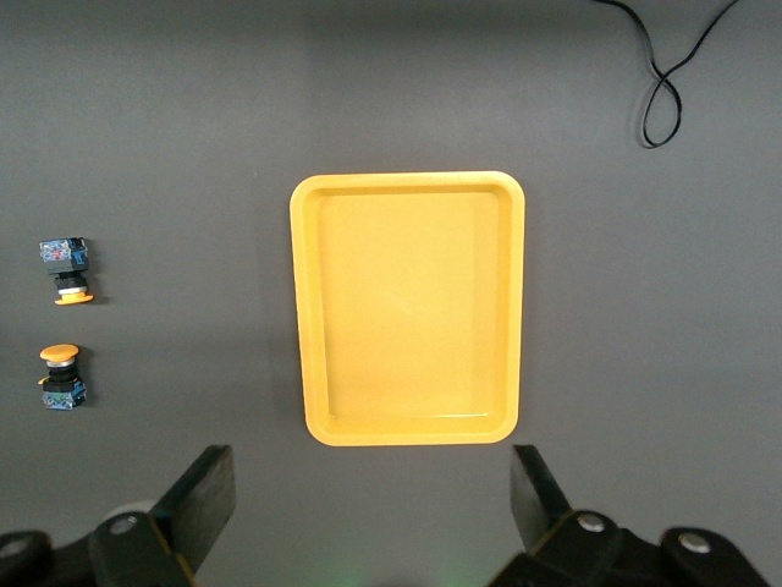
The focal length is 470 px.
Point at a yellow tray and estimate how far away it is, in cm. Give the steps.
Pixel: (408, 259)
Opposite edges: (406, 174), (413, 443)
Span in pixels = √((413 − 406)² + (443 − 174)²) = 269 px
Actual span ≈ 33.2 cm
Distance from the camera = focal length × actual span / span in pixels = 470 × 33.2 / 269 = 58.0 cm
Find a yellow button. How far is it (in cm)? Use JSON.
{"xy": [58, 354], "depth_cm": 58.7}
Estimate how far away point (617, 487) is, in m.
0.638
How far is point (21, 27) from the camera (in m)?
0.529
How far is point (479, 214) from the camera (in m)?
0.560
